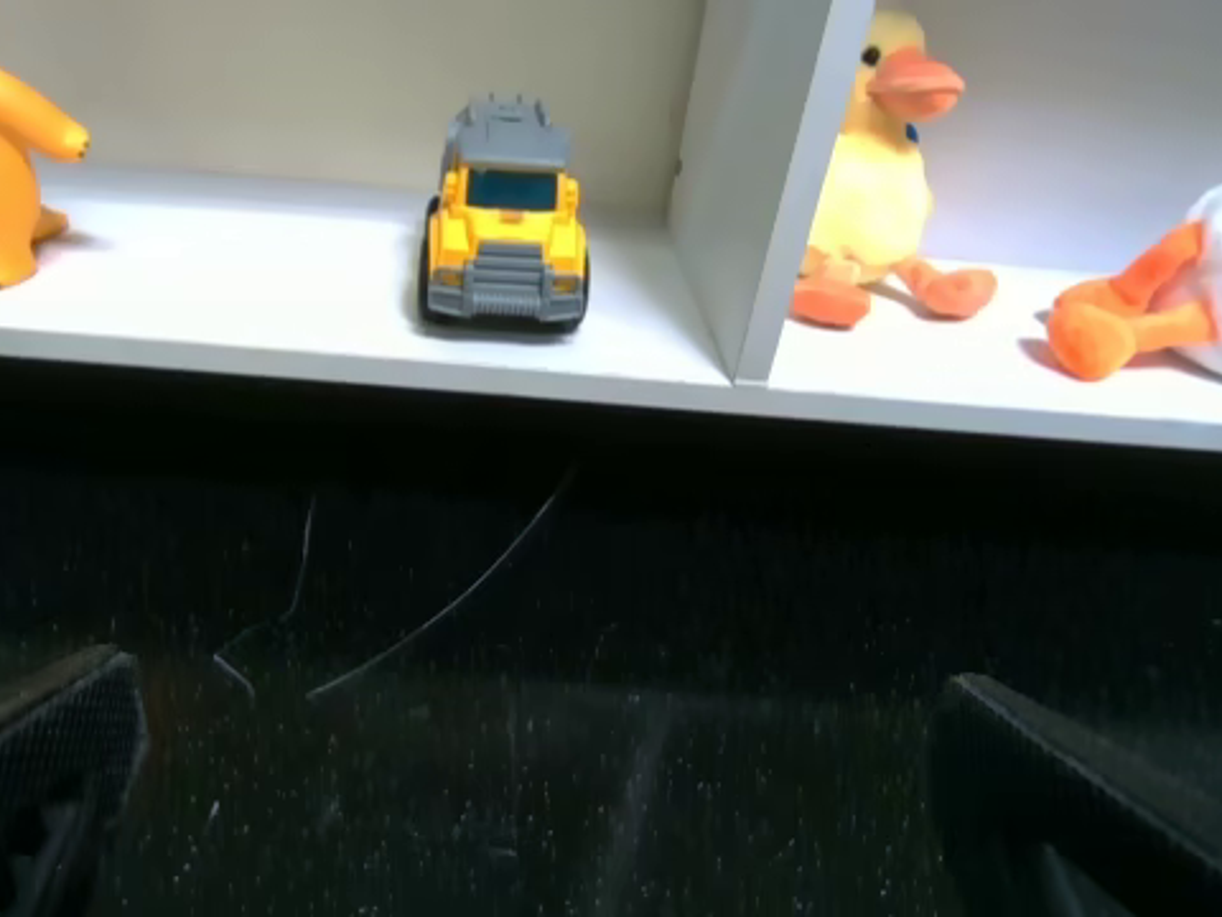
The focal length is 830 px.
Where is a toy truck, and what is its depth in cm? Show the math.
Position in the image: (505, 240)
Edges: (500, 322), (518, 99)
Span in pixels = √((518 - 500)² + (322 - 99)²) = 224 px
Real span ≈ 8.2 cm
Depth = focal length · real span / span in pixels = 830 · 8.2 / 224 = 30.4 cm
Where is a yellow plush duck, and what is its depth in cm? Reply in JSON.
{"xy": [874, 207], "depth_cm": 34.2}
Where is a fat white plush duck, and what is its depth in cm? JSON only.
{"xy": [1218, 294], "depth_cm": 30.7}
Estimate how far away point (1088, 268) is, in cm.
42.0
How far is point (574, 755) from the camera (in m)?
0.269
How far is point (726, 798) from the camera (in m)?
0.259
